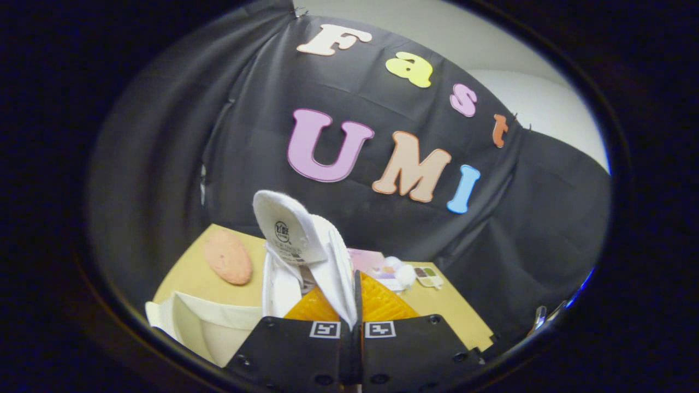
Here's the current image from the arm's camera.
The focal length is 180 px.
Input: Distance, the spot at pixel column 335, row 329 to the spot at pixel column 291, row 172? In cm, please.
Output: about 71.6cm
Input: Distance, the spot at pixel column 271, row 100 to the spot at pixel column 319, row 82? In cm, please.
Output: about 21.6cm
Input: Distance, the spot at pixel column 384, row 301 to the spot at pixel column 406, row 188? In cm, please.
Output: about 76.8cm
